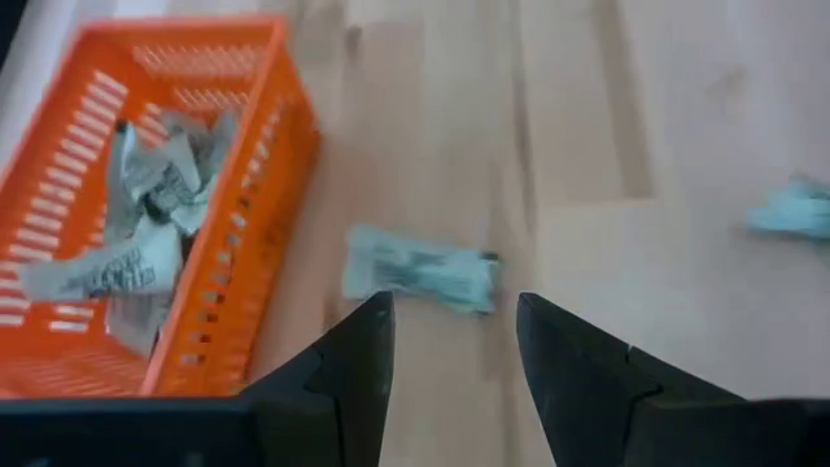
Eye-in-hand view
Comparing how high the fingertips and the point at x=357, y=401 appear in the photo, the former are higher.
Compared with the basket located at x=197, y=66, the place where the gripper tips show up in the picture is lower.
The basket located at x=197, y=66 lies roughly 16.3 centimeters from the fingertips.
